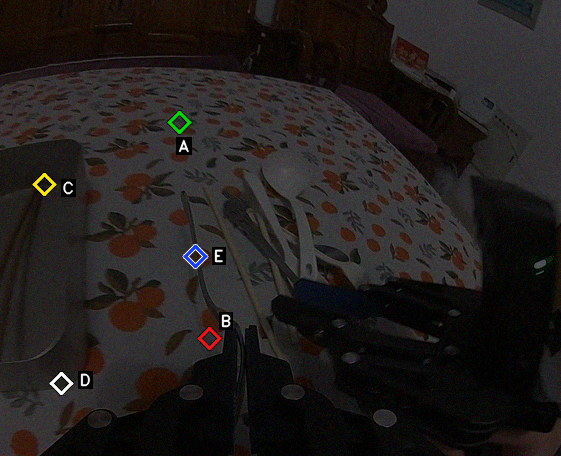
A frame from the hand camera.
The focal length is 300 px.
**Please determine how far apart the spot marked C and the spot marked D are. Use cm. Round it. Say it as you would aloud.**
twenty centimetres

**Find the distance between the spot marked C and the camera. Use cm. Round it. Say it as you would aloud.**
twenty-three centimetres

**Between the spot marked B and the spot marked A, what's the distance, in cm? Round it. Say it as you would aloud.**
thirty-two centimetres

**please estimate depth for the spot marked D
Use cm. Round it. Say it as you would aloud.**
twelve centimetres

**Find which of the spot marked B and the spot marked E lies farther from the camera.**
the spot marked E

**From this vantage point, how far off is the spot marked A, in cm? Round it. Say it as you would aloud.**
thirty-nine centimetres

